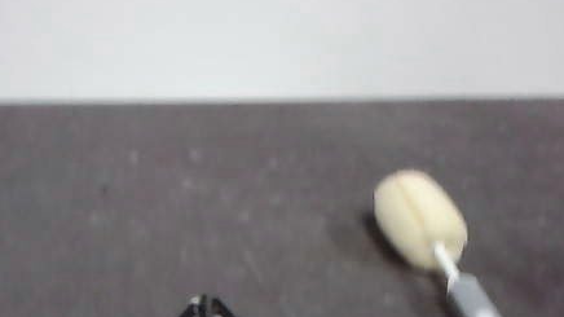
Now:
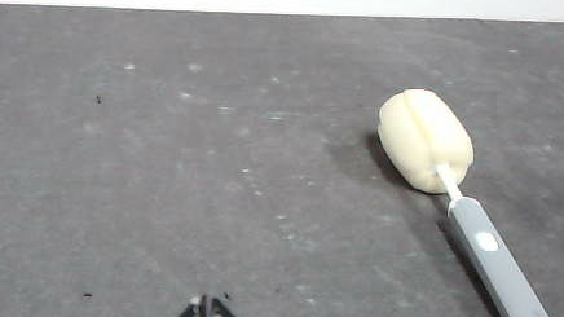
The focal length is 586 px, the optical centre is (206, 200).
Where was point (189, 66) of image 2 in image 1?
[190, 155]
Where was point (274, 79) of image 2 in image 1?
[273, 164]
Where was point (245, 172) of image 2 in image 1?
[247, 257]
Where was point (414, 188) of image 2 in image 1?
[413, 268]
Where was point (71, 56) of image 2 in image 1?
[78, 149]
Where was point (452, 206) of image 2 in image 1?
[451, 284]
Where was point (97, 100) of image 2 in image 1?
[102, 191]
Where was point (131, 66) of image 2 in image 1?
[134, 157]
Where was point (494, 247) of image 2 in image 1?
out of view
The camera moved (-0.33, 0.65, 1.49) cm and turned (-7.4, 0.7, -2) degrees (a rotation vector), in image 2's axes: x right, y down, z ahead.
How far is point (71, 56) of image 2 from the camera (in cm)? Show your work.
In image 1: (78, 149)
Lens distortion: small
Without the rotation = (78, 149) rotated by (7.4, -0.7, 2) degrees = (71, 66)
Disparity in y = 66 - 56 = 10 px
Pixels from centre = 66 - 200 = -134 px
Depth = (focal length × move down - pixels from centre × move ahead) / disparity = (586 × 0.65 - (-134) × 1.49) / 10 = (380.9 - (-199.66)) / 10 = 580.56 / 10 = 58.1 cm
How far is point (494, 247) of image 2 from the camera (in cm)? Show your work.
In image 1: out of view, so can't triangulate
Estimated depth ≈ 33.1 cm
